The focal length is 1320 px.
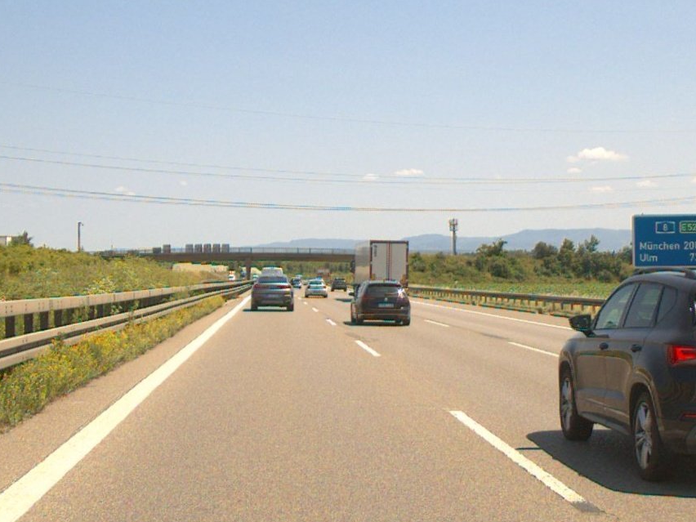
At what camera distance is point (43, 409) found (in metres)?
14.7

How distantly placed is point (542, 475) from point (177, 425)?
4.49 metres

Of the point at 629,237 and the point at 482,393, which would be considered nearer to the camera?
the point at 482,393

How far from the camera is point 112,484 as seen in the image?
9.60 meters

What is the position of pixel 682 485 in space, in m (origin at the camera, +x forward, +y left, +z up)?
(9.87, -2.49, -1.59)

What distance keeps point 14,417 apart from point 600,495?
6.50 metres

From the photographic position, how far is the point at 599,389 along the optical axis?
11718 mm

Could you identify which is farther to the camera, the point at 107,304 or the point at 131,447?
the point at 107,304

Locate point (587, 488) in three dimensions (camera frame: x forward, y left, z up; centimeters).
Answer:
(965, -175, -158)

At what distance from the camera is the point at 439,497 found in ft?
30.5

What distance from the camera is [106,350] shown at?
2010 centimetres

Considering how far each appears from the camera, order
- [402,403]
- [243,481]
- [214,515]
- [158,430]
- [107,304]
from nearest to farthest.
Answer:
[214,515] < [243,481] < [158,430] < [402,403] < [107,304]

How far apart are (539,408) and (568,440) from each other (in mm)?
2964

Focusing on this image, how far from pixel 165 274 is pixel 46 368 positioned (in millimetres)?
28838

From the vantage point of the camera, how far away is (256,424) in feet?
44.8

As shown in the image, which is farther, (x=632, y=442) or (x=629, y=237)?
(x=629, y=237)

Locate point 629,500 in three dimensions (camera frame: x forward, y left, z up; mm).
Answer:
(9250, -1958, -1589)

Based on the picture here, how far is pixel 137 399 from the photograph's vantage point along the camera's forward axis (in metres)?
16.1

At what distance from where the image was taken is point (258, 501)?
29.6 ft

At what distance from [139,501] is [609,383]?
464 cm

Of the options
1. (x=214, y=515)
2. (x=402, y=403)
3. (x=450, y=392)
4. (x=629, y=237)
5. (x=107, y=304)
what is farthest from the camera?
(x=629, y=237)

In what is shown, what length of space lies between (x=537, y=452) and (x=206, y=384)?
7619 millimetres

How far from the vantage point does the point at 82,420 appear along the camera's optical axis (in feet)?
45.2
